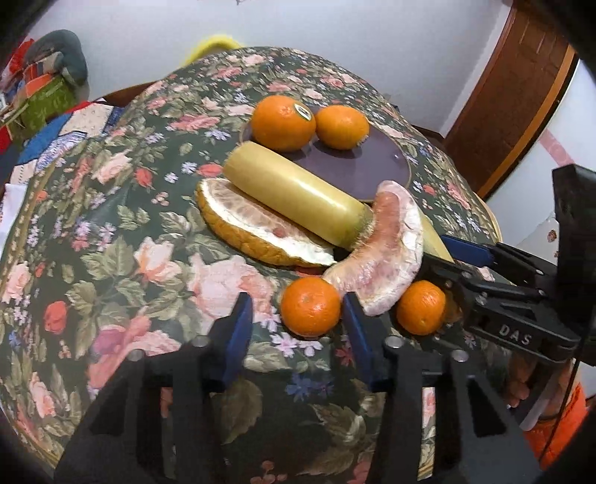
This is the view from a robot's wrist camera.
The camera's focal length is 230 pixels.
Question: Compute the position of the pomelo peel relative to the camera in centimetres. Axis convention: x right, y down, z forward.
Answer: (-2.8, -0.6, 14.1)

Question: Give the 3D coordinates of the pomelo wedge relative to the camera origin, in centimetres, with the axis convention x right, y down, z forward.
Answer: (5.2, 1.0, 13.3)

